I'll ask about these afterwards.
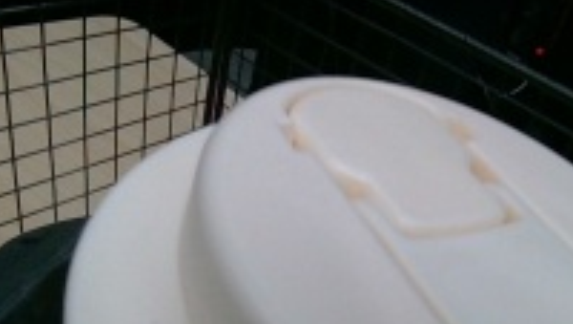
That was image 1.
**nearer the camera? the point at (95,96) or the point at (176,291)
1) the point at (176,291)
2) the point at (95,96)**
1

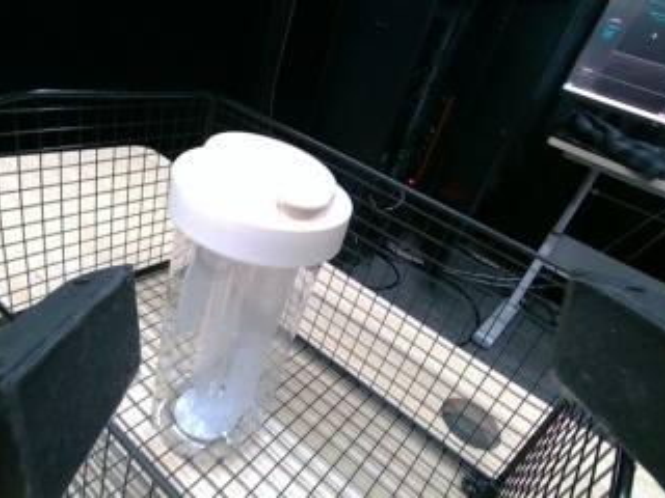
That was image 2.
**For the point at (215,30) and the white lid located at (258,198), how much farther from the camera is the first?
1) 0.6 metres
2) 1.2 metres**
2

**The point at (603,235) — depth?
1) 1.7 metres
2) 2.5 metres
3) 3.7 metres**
1

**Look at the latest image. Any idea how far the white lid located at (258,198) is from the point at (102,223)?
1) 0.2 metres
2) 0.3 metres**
2

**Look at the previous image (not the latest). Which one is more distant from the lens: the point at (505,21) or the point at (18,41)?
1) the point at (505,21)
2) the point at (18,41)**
1

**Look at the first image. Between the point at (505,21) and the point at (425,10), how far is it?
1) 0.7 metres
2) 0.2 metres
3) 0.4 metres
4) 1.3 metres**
2

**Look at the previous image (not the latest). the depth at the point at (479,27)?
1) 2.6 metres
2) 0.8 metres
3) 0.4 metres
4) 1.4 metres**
4

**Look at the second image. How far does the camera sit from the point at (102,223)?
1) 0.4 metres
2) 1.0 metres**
1

